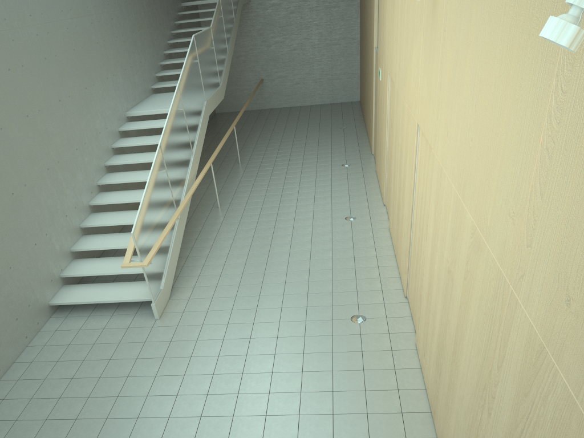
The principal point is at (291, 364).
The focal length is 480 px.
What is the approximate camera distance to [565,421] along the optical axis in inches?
70.3

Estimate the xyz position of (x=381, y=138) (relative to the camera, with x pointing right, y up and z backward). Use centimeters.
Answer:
(159, 402, -865)

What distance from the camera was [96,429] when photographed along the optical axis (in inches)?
187

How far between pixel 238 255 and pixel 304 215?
1.74m

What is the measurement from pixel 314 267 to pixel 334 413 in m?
2.98

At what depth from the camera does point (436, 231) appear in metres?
4.05

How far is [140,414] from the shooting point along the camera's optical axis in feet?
15.9

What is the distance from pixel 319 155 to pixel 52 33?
5979mm

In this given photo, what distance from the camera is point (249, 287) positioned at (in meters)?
6.67

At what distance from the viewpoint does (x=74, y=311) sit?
6.58 meters

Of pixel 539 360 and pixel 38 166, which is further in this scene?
pixel 38 166

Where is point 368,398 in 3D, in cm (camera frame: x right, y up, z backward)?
(75, -34, -474)

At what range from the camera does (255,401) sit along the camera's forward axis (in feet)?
15.9

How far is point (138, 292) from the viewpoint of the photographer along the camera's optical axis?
649 cm

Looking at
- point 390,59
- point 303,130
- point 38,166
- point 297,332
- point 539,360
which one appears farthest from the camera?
point 303,130

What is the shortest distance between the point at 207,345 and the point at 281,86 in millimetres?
12926

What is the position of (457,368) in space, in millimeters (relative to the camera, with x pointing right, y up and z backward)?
(1176, -29, -3450)

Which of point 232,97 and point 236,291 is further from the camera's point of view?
point 232,97

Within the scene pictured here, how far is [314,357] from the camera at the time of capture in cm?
532

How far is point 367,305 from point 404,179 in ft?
5.10

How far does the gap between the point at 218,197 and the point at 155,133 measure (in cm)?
291

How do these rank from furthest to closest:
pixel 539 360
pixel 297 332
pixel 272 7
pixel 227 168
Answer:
pixel 272 7 > pixel 227 168 > pixel 297 332 > pixel 539 360

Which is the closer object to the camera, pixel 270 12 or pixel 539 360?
pixel 539 360
